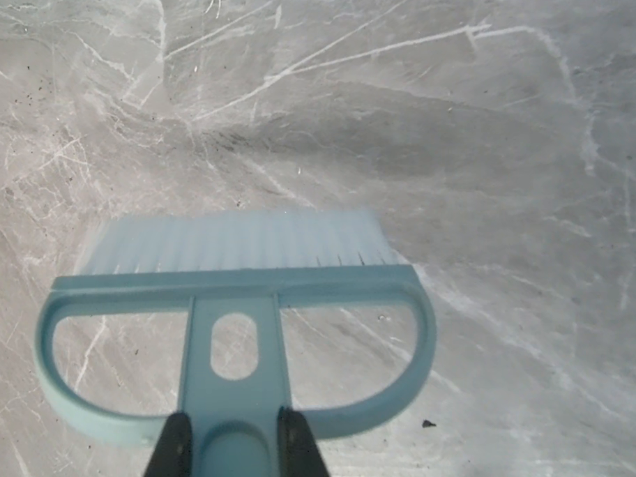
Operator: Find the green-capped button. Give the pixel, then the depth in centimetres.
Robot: I can't find the green-capped button in this picture.
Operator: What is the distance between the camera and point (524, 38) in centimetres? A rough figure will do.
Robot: around 20 centimeters
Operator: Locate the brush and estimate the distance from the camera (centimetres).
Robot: (234, 285), 12 centimeters
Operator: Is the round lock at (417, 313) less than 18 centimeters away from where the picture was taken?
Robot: I can't spot any round lock.
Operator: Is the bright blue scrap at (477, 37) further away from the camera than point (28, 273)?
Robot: I can't answer that: there isn't a bright blue scrap in the photo.
